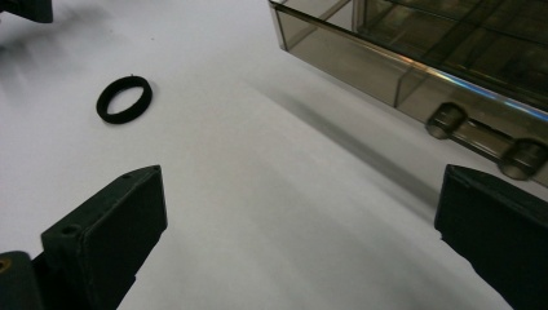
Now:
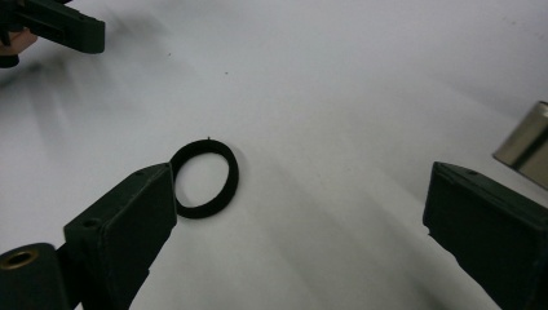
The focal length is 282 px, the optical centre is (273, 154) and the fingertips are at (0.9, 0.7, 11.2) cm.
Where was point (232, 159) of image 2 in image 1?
[146, 86]
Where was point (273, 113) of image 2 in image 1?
[181, 58]
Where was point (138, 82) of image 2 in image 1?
[85, 50]
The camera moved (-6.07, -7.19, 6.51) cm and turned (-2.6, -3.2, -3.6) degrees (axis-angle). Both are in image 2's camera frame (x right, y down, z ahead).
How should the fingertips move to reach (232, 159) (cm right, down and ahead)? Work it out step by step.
Match in image 1: (146, 86)
Lens distortion: small
Without the rotation = (146, 86) rotated by (2.6, 3.2, 3.6) degrees = (168, 67)
Parallax in y = 67 − 159 = -92 px
Pixels from centre = 67 − 154 = -87 px
Depth = (focal length × move down − pixels from centre × move ahead) / parallax = (282 × (-7.19) − (-87) × 6.51) / (-92) = (-2027.58 − (-566.37)) / (-92) = -1461.21 / (-92) = 15.9 cm
Right of the camera = (x − centre x) × depth / focal length = (232 − 273) × 15.9 / 282 = -2.3 cm
Down from the camera = (y − centre y) × depth / focal length = (159 − 154) × 15.9 / 282 = 0.3 cm
Offset = (right, down, depth) − fingertips = (-2.3, 0.3, 15.9) − (0.9, 0.7, 11.2) = (-3.2, -0.4, 4.7) cm
Would the fingertips close on that exact spot? no
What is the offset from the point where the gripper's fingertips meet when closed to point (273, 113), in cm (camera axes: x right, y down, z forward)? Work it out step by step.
Match in image 1: (181, 58)
Lens distortion: small
Without the rotation = (181, 58) rotated by (2.6, 3.2, 3.6) degrees = (203, 40)
Parallax in y = 40 − 113 = -73 px
Pixels from centre = 40 − 154 = -114 px
Depth = (focal length × move down − pixels from centre × move ahead) / parallax = (282 × (-7.19) − (-114) × 6.51) / (-73) = (-2027.58 − (-742.14)) / (-73) = -1285.44 / (-73) = 17.6 cm
Right of the camera = (x − centre x) × depth / focal length = (273 − 273) × 17.6 / 282 = 0.0 cm
Down from the camera = (y − centre y) × depth / focal length = (113 − 154) × 17.6 / 282 = -2.6 cm
Offset = (right, down, depth) − fingertips = (0.0, -2.6, 17.6) − (0.9, 0.7, 11.2) = (-0.9, -3.3, 6.4) cm
Would the fingertips close on that exact spot? no
